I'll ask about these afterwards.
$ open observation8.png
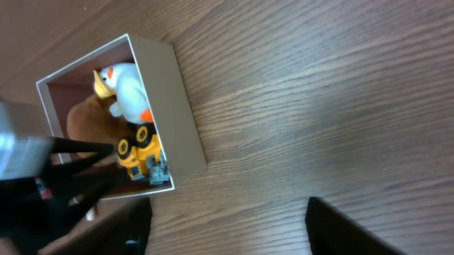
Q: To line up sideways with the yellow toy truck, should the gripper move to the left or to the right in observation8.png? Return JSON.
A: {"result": "left"}
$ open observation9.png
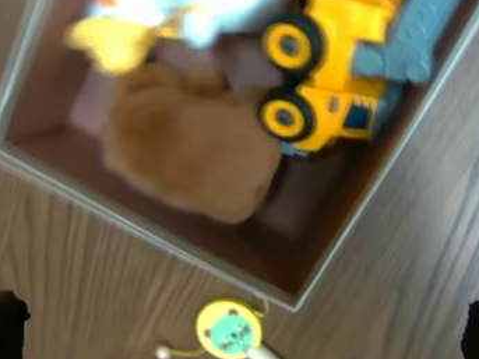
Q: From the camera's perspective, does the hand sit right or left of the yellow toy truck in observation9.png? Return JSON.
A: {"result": "left"}
